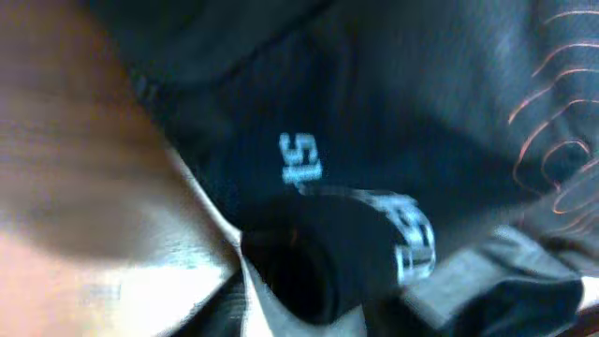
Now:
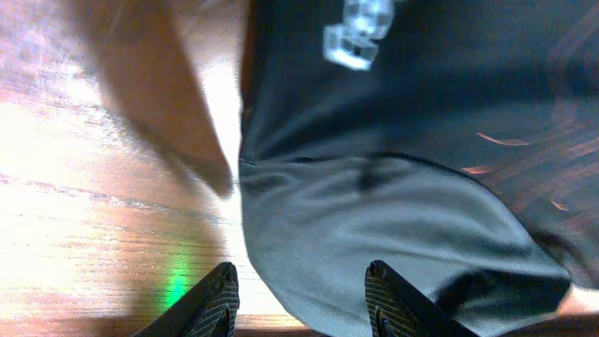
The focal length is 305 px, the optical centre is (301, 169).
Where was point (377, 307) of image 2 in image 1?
on the gripper
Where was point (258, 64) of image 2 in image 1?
moved
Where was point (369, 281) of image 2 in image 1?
on the gripper
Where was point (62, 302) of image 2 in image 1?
out of view
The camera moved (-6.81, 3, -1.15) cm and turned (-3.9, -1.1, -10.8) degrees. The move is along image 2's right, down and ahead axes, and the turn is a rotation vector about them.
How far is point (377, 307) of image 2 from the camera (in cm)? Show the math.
Same point in image 1: it moves with the camera, so can't triangulate
Depth by eye ≈ 8.4 cm
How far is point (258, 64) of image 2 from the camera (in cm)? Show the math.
Same point in image 1: it moved, so can't triangulate
Depth by eye ≈ 7.5 cm
